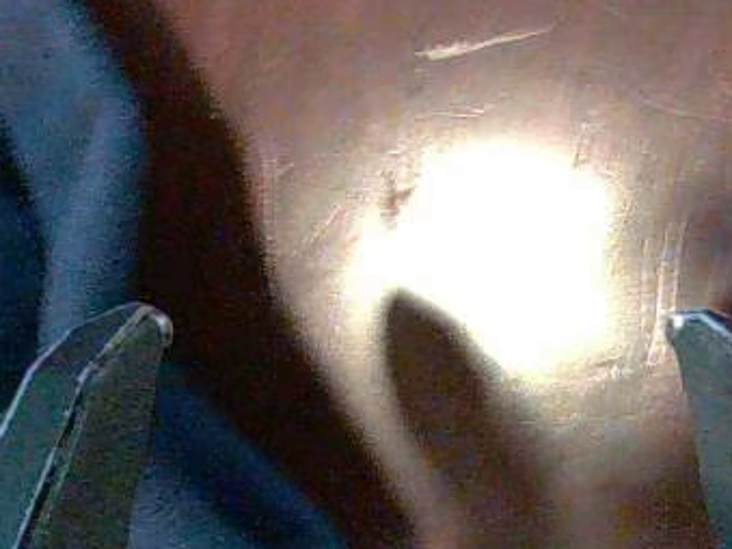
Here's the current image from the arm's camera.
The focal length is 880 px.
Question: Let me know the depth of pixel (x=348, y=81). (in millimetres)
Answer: I'd say 161 millimetres.

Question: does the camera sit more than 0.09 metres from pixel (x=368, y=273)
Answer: Yes

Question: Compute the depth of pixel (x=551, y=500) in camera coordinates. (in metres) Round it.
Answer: Somewhere near 0.15 metres.

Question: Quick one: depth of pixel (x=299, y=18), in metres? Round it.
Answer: Around 0.17 metres.

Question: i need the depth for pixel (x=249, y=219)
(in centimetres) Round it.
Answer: The camera is 17 centimetres from pixel (x=249, y=219).

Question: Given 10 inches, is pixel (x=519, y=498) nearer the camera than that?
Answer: Yes

